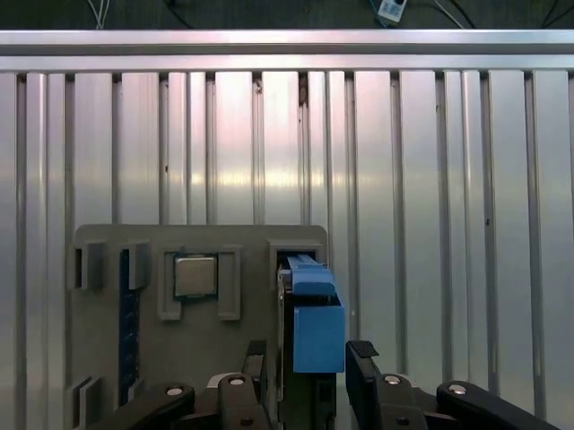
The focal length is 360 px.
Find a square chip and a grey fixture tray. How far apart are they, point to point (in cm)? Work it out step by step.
Square chip: at (195, 275), depth ≈ 28.2 cm
Grey fixture tray: at (100, 242), depth ≈ 28.4 cm
Gap in the image plane ≈ 8.2 cm
Depth gap = 28.4 - 28.2 = 0.2 cm
Distance = sqrt(gap in the image plane^2 + depth gap^2) = sqrt(8.2^2 + 0.2^2) = 8.2 cm
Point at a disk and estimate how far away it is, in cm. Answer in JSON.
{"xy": [315, 313], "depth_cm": 14.1}
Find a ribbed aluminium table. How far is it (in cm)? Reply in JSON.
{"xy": [430, 180], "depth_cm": 30.8}
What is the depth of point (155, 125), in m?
0.303
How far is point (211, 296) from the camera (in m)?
0.289
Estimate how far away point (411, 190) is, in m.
0.307
